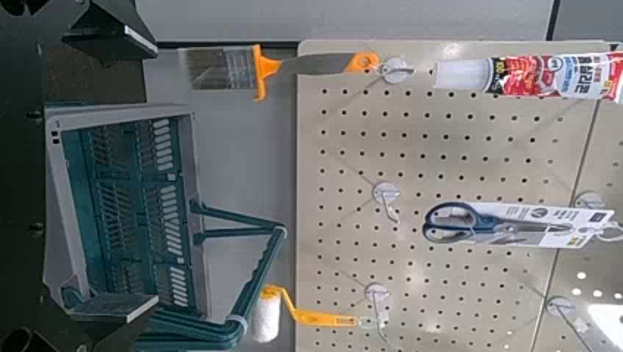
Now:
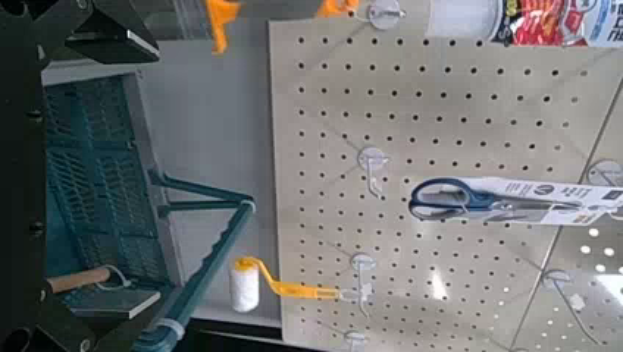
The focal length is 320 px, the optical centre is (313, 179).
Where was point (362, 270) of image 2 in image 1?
[376, 300]
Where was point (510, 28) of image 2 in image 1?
[500, 82]
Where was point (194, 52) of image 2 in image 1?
[228, 100]
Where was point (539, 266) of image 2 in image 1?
[542, 293]
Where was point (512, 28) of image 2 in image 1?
[501, 83]
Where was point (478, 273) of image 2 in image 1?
[486, 301]
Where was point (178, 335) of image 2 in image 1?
[244, 329]
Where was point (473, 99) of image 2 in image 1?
[471, 140]
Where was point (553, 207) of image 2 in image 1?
[548, 229]
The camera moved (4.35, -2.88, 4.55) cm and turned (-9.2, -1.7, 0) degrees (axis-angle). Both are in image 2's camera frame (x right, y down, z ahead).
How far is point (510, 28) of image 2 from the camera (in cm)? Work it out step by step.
In image 1: (500, 82)
Lens distortion: small
With the camera's turn undone = (500, 82) rotated by (9.2, 1.7, 0) degrees = (526, 20)
Parallax in x = 526 - 510 = 16 px
Pixels from centre = 526 - 313 = 213 px
Depth = (focal length * move right - pixels from centre * move ahead) / parallax = (320 * 4.35 - 213 * 4.55) / 16 = (1392 - 969.15) / 16 = 422.85 / 16 = 26.4 cm
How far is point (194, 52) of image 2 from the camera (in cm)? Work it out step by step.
In image 1: (228, 100)
Lens distortion: small
With the camera's turn undone = (228, 100) rotated by (9.2, 1.7, 0) degrees = (234, 44)
Parallax in x = 234 - 194 = 40 px
Pixels from centre = 234 - 313 = -79 px
Depth = (focal length * move right - pixels from centre * move ahead) / parallax = (320 * 4.35 - (-79) * 4.55) / 40 = (1392 - (-359.45)) / 40 = 1751.45 / 40 = 43.8 cm
